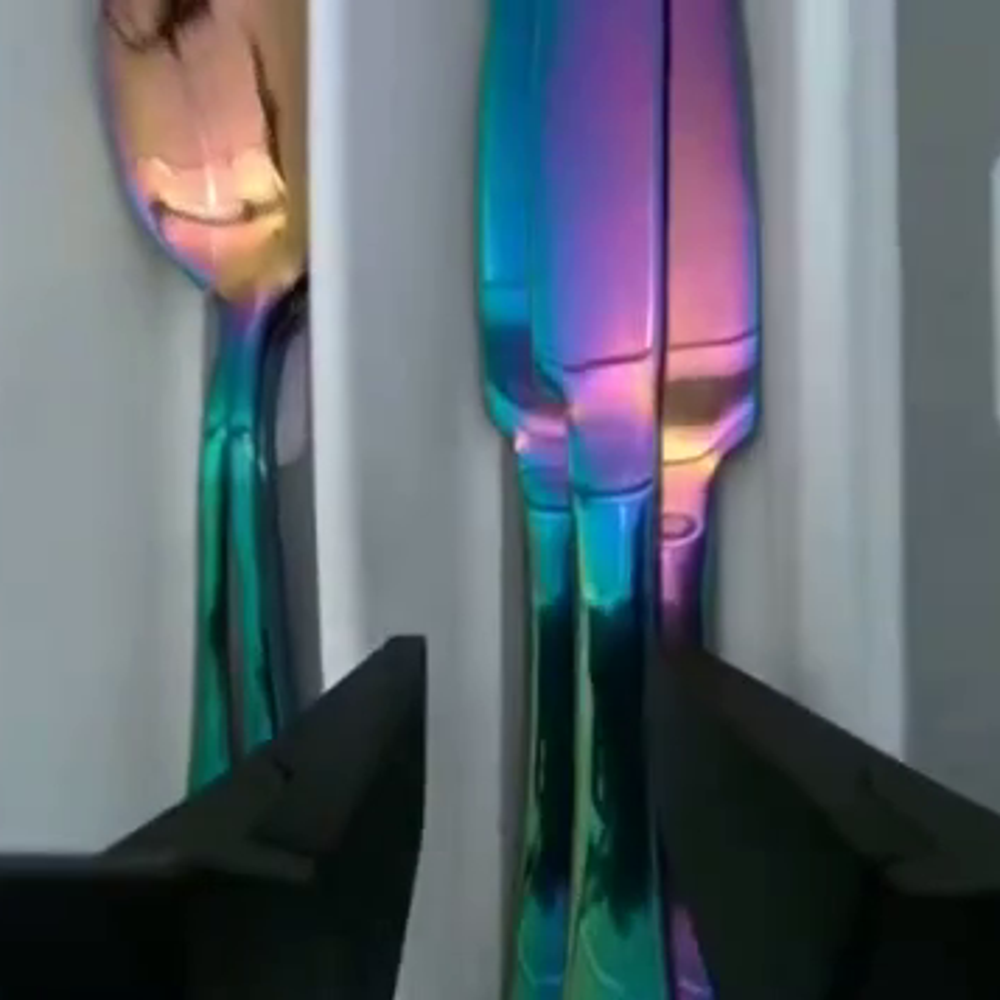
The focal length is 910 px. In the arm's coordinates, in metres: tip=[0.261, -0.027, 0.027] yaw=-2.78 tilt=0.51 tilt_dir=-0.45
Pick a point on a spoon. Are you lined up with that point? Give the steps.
Spoon: pixel (214, 194)
Spot straight below the gripper: (589, 638)
Offset right in the picture ≈ -0.061 m
Offset up in the picture ≈ 0.070 m
Picture right, in the arm's axes = (cos(yaw), sin(yaw)) = (cos(-2.78), sin(-2.78)) = (-0.935, -0.354)
Picture up, in the arm's axes = (-sin(yaw), cos(yaw)) = (0.354, -0.935)
Move = offset right × picture right + offset up × picture up = -0.061 × (-0.935, -0.354) + 0.070 × (0.354, -0.935) = (0.082, -0.044) m
Goal = tip + move = (0.261, -0.027) + (0.082, -0.044) = (0.343, -0.071) m
Length of the move = √(0.082² + (-0.044)²) = 0.093 m
Lined up (within 0.02 m)? 0.093 ≥ 0.02, so no
